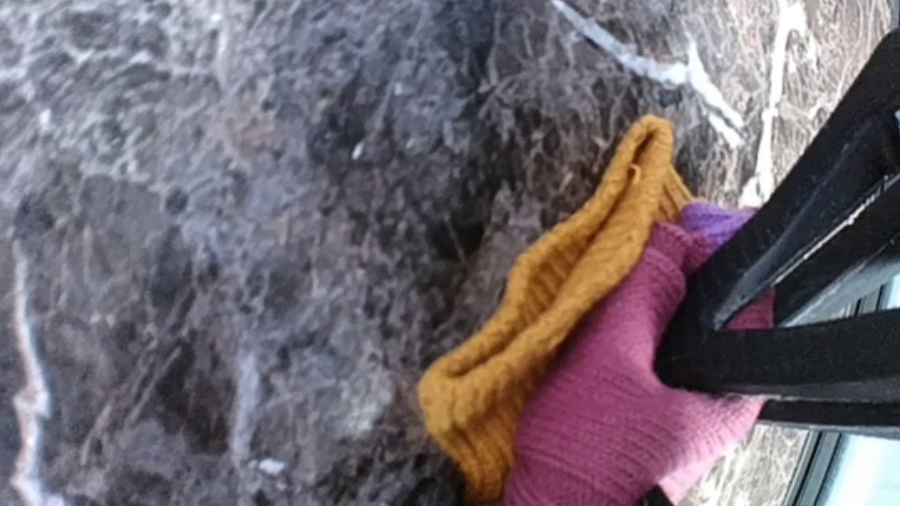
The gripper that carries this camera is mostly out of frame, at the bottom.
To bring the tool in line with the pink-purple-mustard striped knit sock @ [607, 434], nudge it right.
